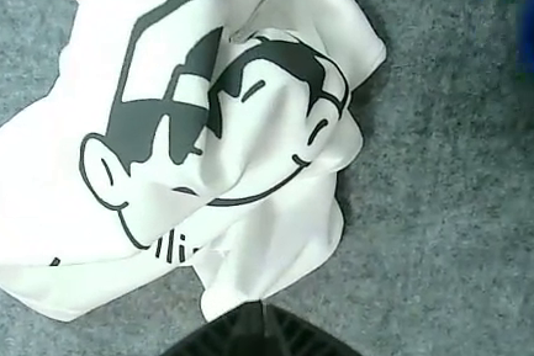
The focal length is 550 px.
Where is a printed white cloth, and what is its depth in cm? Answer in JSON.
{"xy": [193, 133], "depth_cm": 16.7}
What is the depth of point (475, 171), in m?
0.238
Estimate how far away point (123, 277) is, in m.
0.246
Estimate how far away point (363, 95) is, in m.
0.241
